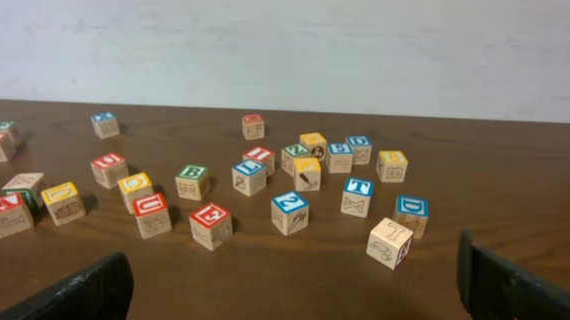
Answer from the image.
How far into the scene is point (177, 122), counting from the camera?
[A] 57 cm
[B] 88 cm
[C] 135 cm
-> A
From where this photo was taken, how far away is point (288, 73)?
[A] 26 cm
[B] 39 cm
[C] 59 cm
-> C
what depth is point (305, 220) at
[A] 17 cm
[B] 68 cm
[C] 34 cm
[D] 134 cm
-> C
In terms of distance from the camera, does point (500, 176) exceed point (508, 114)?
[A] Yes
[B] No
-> B
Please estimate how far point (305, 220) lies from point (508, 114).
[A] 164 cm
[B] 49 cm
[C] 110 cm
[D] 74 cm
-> B
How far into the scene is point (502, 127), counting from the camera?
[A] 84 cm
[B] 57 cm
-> B
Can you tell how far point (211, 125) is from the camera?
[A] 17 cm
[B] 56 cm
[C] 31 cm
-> B
